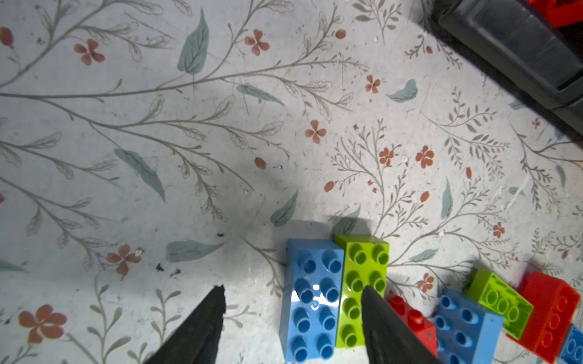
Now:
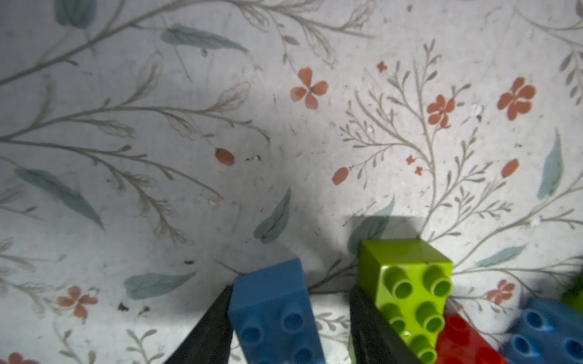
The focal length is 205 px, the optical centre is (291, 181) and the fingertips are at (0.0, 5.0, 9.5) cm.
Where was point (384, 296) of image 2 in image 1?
[349, 264]
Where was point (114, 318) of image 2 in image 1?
[148, 278]
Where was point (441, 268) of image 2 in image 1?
[383, 246]
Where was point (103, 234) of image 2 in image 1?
[163, 204]
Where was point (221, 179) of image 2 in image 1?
[255, 177]
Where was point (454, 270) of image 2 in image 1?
[396, 262]
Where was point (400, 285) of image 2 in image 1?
[359, 254]
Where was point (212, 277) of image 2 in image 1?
[234, 248]
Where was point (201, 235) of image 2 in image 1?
[234, 214]
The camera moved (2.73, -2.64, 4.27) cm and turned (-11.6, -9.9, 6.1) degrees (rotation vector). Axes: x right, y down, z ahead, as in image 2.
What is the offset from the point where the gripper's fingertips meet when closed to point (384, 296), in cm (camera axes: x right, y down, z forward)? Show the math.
Same point in image 1: (349, 264)
Lens distortion: small
Corrected for the turn = (349, 264) rotated by (11.6, 9.9, -6.1) degrees = (392, 214)
Disparity in y = 214 - 296 = -82 px
Pixels from centre = 214 - 181 = 33 px
Depth = (focal length · move down - pixels from centre · move ahead) / disparity = (205 · (-2.64) - 33 · 4.27) / (-82) = (-541.2 - 140.91) / (-82) = -682.11 / (-82) = 8.3 cm
Right of the camera ≈ 3.8 cm
Down from the camera ≈ 4.4 cm
Offset = (right, down, depth) - fingertips = (3.8, 4.4, 8.3) - (0.0, 5.0, 9.5) = (3.8, -0.6, -1.2) cm
Would the fingertips close on that exact spot? maybe
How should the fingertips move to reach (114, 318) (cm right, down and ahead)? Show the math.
Same point in image 1: (148, 278)
Lens distortion: small
Corrected for the turn = (148, 278) rotated by (11.6, 9.9, -6.1) degrees = (210, 235)
Disparity in x = 210 - 114 = 96 px
Pixels from centre = 210 - 291 = -81 px
Depth = (focal length · move right - pixels from centre · move ahead) / disparity = (205 · 2.73 - (-81) · 4.27) / 96 = (559.65 - (-345.87)) / 96 = 905.52 / 96 = 9.4 cm
Right of the camera ≈ -8.2 cm
Down from the camera ≈ 6.0 cm
Offset = (right, down, depth) - fingertips = (-8.2, 6.0, 9.4) - (0.0, 5.0, 9.5) = (-8.2, 1.0, -0.1) cm
Would the fingertips close on that exact spot? no
